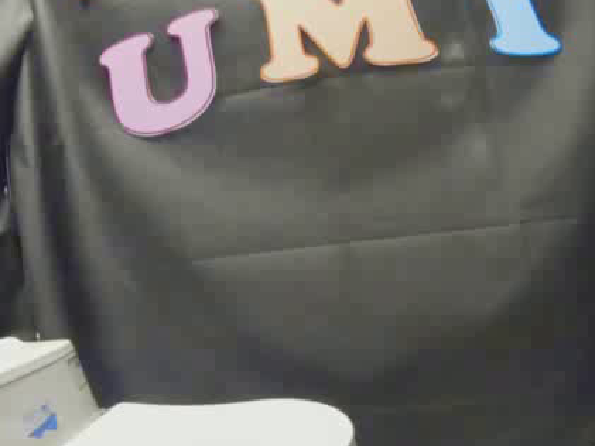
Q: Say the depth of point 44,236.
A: 35.8 inches
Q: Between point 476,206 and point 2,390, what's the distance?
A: 33.9 inches
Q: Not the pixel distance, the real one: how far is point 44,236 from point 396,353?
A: 32.2 inches
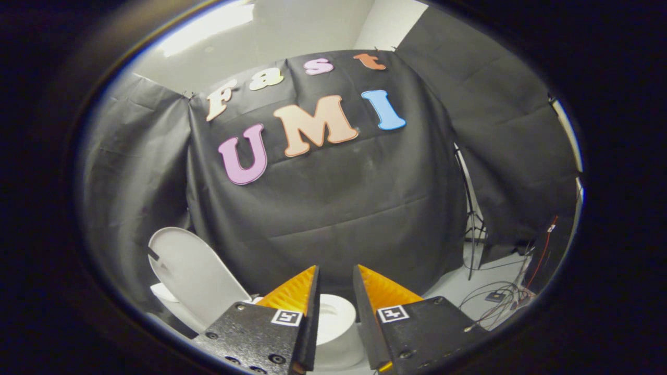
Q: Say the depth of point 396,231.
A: 28.3 inches
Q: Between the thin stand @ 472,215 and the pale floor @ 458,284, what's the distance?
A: 22.3 inches
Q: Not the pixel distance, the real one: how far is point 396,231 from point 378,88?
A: 36.0 inches
